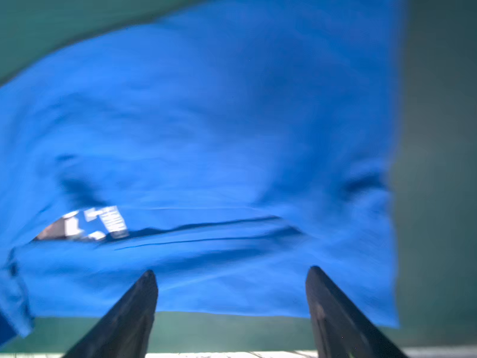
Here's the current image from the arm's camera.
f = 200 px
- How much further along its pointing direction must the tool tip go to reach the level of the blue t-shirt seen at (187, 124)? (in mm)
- Looks like 81 mm.
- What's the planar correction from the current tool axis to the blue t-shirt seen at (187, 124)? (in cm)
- It's 2.6 cm to the left and 5.0 cm up in the gripper's frame.
